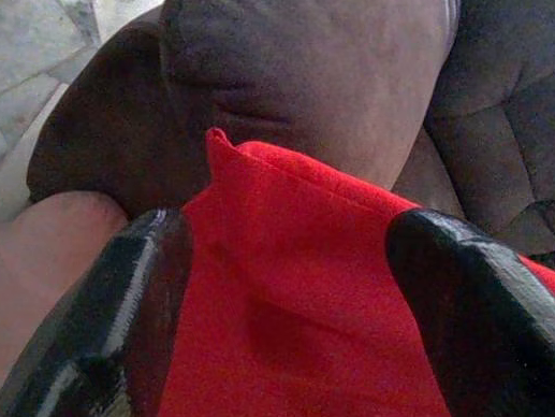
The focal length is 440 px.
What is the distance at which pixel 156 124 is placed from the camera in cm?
33.5

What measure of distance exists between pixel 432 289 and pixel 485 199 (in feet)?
2.645

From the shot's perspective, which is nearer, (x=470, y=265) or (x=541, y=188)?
(x=470, y=265)

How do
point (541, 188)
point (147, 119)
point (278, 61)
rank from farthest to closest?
point (541, 188) > point (147, 119) > point (278, 61)

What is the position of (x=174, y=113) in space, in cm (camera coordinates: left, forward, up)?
(7.7, 31.5, 7.0)

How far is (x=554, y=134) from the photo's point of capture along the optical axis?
72.6cm

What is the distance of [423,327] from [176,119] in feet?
0.865

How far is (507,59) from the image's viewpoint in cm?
65.9

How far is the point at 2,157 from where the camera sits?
64.1 cm

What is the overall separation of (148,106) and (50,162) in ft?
0.676

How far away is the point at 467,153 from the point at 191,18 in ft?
2.105

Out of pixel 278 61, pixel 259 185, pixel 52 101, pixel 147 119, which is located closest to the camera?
pixel 259 185

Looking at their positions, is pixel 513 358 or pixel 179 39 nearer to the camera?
pixel 513 358

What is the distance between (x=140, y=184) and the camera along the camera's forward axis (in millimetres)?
398

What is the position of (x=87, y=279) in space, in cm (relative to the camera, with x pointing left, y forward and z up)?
(3.0, 6.6, -1.1)

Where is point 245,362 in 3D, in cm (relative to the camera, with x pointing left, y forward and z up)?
(1.0, 12.7, -4.5)

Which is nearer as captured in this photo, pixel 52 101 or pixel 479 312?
pixel 479 312

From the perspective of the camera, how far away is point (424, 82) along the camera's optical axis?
379 mm

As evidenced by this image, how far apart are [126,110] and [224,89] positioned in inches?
5.34

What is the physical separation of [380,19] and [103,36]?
0.646 metres

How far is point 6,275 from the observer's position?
0.420 m

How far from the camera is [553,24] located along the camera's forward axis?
62.8 cm

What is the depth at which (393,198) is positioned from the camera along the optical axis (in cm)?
11.9
